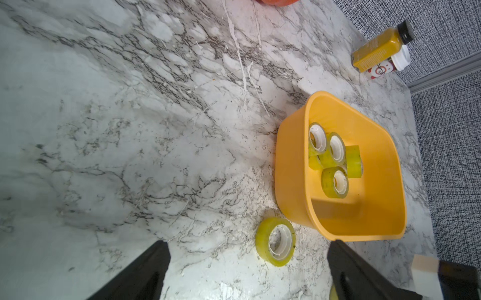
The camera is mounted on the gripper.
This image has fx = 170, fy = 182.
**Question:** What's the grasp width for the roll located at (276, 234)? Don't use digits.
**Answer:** Five centimetres.

